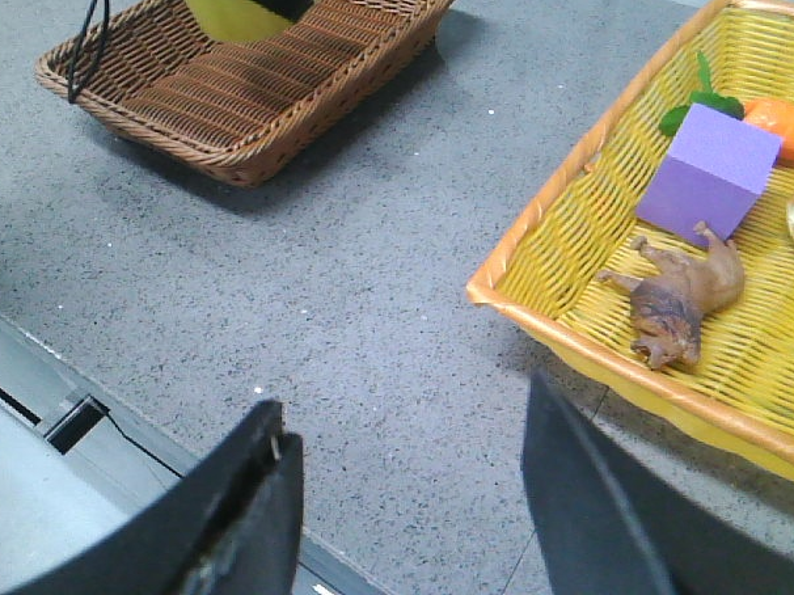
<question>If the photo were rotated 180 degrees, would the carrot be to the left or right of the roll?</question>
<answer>left</answer>
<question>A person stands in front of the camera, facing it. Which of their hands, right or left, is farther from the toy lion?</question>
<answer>right</answer>
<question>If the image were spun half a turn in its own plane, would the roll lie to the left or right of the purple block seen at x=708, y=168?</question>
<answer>right</answer>
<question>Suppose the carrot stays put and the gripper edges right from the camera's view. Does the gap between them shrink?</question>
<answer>yes</answer>
